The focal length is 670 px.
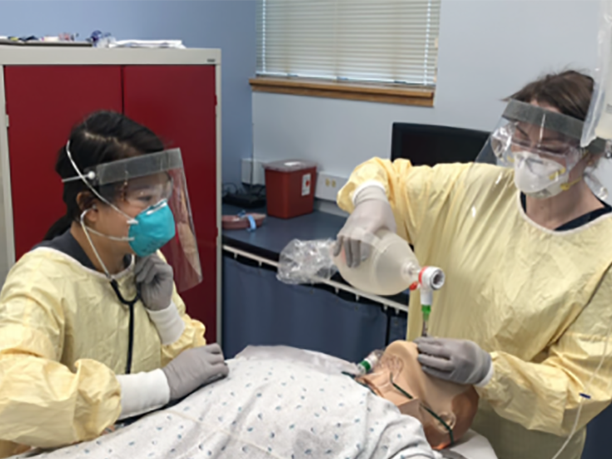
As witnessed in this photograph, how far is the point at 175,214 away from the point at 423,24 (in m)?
1.91

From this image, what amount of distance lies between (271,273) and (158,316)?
1.33 metres

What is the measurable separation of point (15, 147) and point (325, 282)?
4.21 ft

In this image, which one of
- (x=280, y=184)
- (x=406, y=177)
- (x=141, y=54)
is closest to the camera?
(x=406, y=177)

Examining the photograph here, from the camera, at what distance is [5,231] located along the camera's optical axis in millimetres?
2398

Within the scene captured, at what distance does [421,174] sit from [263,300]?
1.34 metres

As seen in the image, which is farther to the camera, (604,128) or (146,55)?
(146,55)

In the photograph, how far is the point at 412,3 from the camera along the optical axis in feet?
10.0

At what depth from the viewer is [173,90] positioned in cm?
279

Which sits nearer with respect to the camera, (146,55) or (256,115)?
(146,55)

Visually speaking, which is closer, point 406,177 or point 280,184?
point 406,177

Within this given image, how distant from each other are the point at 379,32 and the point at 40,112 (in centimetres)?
164

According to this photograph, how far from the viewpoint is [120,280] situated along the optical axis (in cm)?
159

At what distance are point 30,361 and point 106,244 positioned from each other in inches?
15.4

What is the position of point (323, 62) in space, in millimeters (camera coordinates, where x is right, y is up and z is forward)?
(90, 873, 3514)

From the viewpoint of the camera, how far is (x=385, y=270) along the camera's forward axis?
1.65 meters

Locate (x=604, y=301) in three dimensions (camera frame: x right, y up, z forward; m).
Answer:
(0.65, -0.16, 1.50)

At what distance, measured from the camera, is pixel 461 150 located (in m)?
2.57

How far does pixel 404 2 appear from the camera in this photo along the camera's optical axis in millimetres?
3091

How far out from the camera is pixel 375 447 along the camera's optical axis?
1.30 metres

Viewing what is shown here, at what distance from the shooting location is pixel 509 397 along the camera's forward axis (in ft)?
4.83

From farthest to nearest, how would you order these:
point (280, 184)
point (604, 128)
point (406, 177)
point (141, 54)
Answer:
point (280, 184) > point (141, 54) > point (406, 177) > point (604, 128)

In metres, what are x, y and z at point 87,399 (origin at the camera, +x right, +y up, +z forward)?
(-0.41, -0.32, 1.24)
